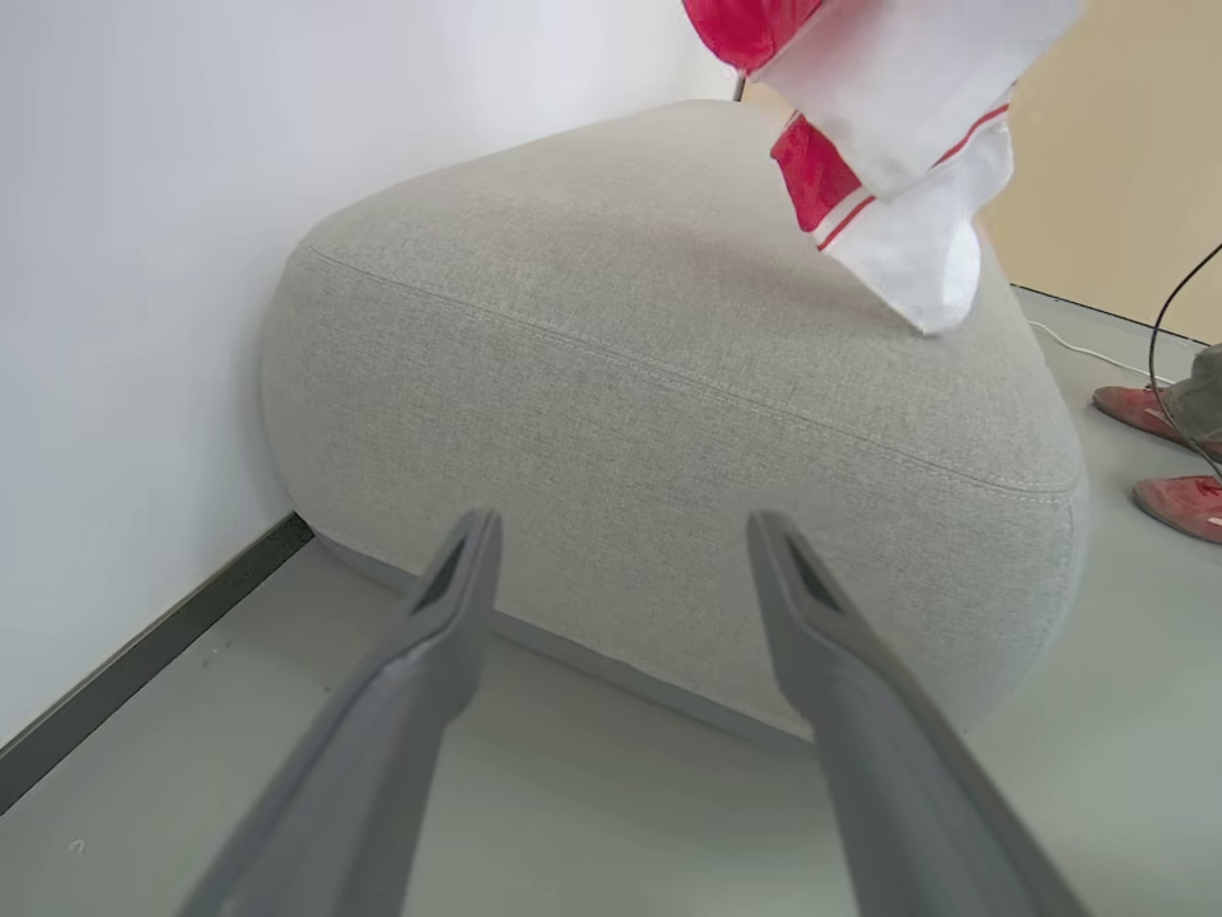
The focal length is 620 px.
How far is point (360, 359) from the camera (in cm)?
38.0
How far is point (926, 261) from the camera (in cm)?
32.8
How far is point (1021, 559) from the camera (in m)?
0.323
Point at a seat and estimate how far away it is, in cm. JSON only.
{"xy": [663, 383], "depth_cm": 34.0}
